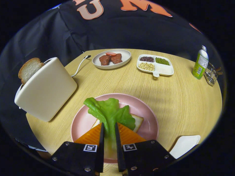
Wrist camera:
What depth would a depth sensor at the camera report for the leafy greens near <109, 111>? I need it in mm. 154 mm.
Find which of the point at <89, 87> and the cream toaster near <46, 89> lies farther from the camera. The point at <89, 87>.
quick check: the pink plate near <148, 110> or the point at <139, 77> closer to cam? The pink plate near <148, 110>.
Depth check: is the point at <142, 117> in front of the point at <76, 34> from the camera's point of view? Yes.
distance the point at <153, 134> and the leafy greens near <109, 111>
I need it in mm. 111 mm.
At what distance from the camera does the point at <153, 134> appear? I need it in mm. 129 mm.
Find the depth of the point at <65, 97>. I need it in mm. 237 mm.
